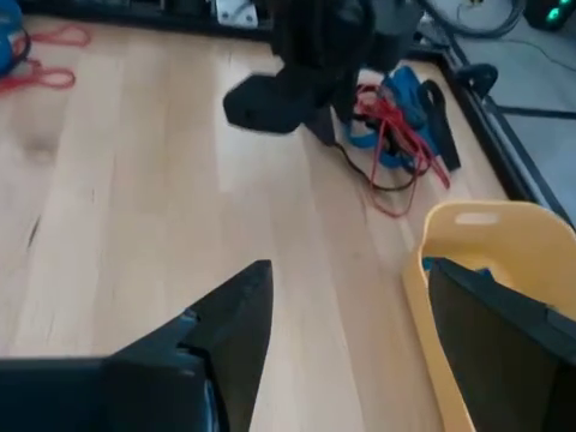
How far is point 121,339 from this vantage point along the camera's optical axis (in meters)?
0.284

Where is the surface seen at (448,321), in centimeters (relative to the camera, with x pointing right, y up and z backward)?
(3.8, -2.5, -9.0)

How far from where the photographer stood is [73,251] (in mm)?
313

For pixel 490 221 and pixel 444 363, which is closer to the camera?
pixel 444 363

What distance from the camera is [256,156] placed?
0.405m

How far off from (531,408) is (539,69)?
3096mm

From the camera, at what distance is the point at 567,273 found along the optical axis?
0.319 meters

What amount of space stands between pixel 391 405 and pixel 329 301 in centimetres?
9.2

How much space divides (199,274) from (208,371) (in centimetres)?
26.9

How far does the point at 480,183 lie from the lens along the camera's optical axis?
1.480ft

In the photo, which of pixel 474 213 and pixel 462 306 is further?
pixel 474 213

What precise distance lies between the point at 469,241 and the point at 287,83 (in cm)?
22.3

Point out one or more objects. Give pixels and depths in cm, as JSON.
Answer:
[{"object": "yellow basket", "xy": [515, 276], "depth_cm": 36.4}]

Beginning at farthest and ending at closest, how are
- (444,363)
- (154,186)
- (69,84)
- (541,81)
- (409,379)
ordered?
(541,81)
(69,84)
(154,186)
(409,379)
(444,363)

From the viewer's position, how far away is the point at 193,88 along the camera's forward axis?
1.451 ft

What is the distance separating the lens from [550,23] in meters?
2.766

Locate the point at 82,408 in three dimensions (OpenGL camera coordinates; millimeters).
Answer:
(-19, -18, -37)

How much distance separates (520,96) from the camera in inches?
88.01
